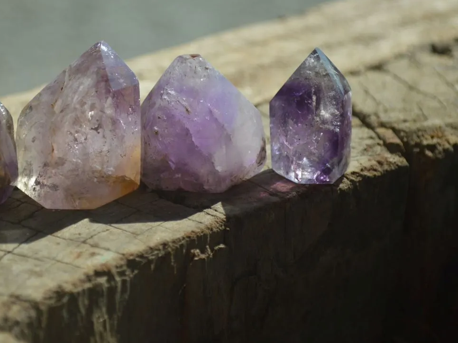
How wide is the pale amethyst crystal at pixel [82, 135] from the gripper's point of view? -> 3.1 cm, roughly.
Can you tell how far the pale amethyst crystal at pixel [82, 135] is from the camera? -> It's about 27.3 cm away.
